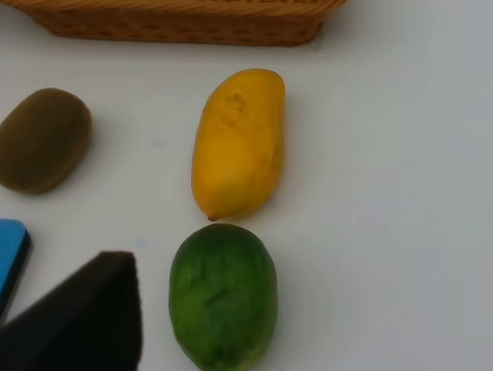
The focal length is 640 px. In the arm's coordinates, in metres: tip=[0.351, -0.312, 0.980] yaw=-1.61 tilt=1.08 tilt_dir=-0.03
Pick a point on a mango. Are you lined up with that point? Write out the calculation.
Mango: at (238, 140)
Going straight down, the gripper lands: below the picture
Error right in the picture ≈ -0.067 m
Error up in the picture ≈ 0.197 m
Picture right, in the arm's axes = (cos(yaw), sin(yaw)) = (cos(-1.61), sin(-1.61)) = (-0.039, -0.999)
Picture up, in the arm's axes = (-sin(yaw), cos(yaw)) = (0.999, -0.039)
Move = error right · picture right + error up · picture up = -0.067 · (-0.039, -0.999) + 0.197 · (0.999, -0.039) = (0.199, 0.059) m
Goal = tip + move = (0.351, -0.312) + (0.199, 0.059) = (0.550, -0.253) m
Length of the move = √(0.199² + 0.059²) = 0.208 m
Lined up (within 0.02 m)? 0.208 ≥ 0.02, so no
